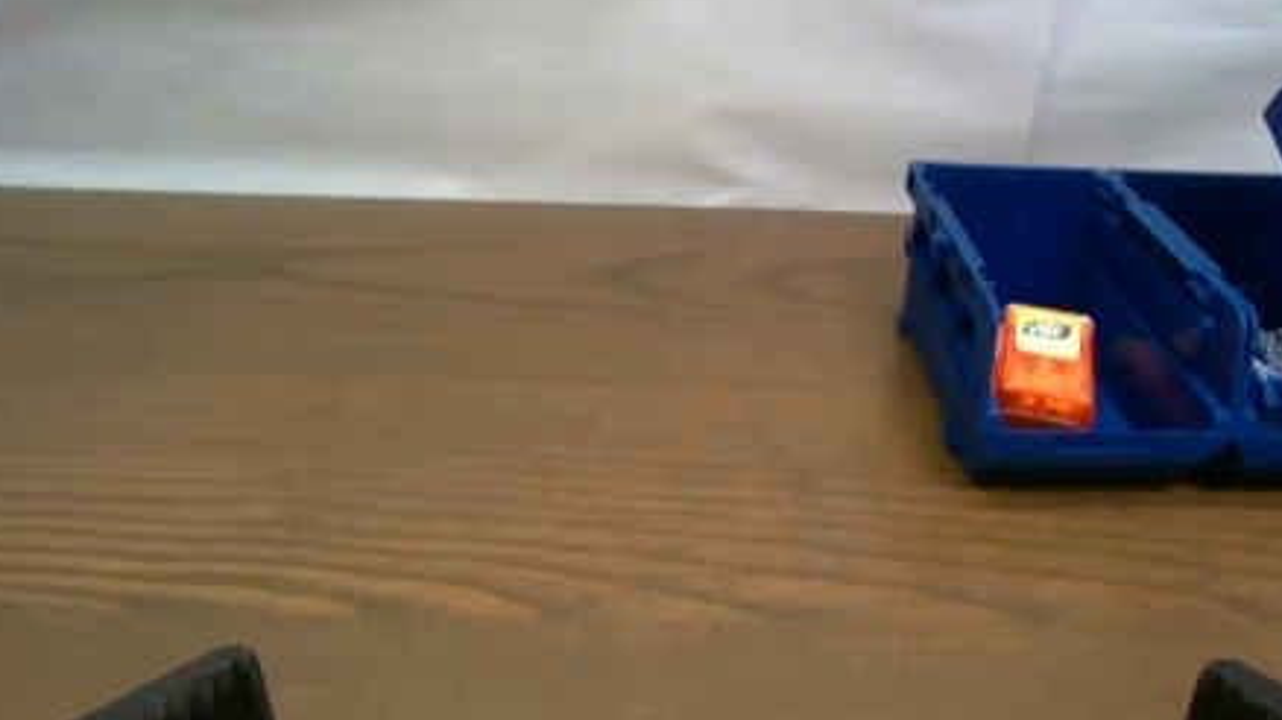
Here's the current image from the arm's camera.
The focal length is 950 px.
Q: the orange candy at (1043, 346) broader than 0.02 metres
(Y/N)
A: Y
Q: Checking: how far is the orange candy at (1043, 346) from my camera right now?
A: Approximately 39.3 centimetres
